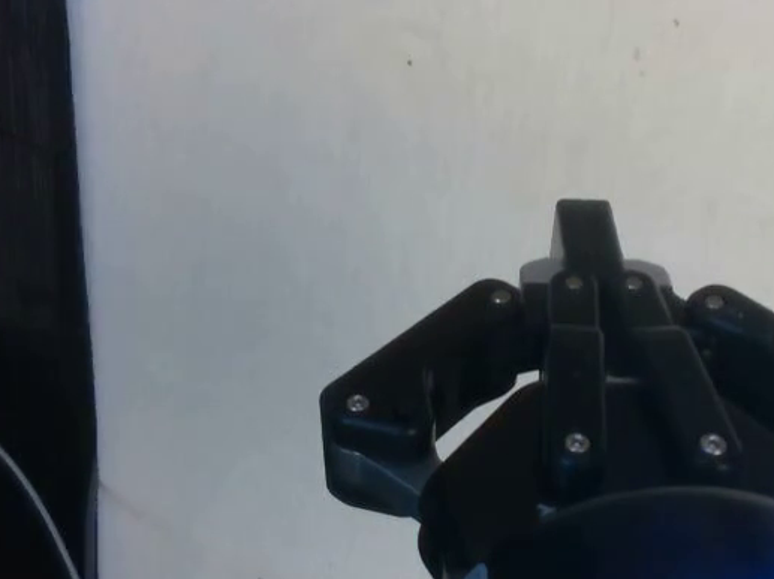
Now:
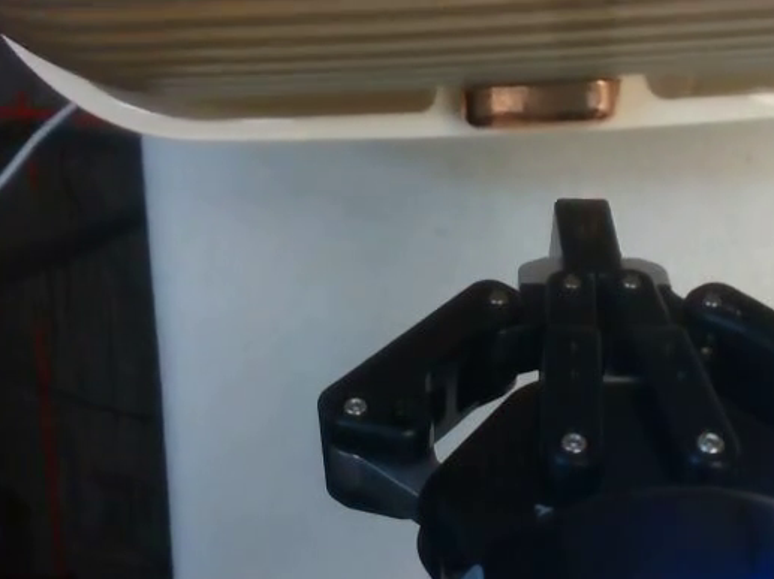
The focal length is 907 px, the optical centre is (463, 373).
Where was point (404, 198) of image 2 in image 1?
out of view
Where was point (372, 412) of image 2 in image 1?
moved
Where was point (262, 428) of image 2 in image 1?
[179, 93]
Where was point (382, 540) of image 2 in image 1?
[297, 217]
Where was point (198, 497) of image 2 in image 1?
[110, 164]
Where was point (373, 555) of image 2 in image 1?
[288, 231]
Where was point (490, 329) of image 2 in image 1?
moved
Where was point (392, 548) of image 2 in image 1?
[307, 225]
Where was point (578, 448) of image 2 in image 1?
moved
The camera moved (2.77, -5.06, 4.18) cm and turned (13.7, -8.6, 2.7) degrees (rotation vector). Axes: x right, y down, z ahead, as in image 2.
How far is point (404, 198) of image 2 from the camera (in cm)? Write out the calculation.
In image 1: out of view, so can't triangulate
Depth ≈ 42.1 cm
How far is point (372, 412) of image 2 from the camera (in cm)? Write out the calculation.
In image 1: it moved, so can't triangulate
Depth ≈ 16.7 cm
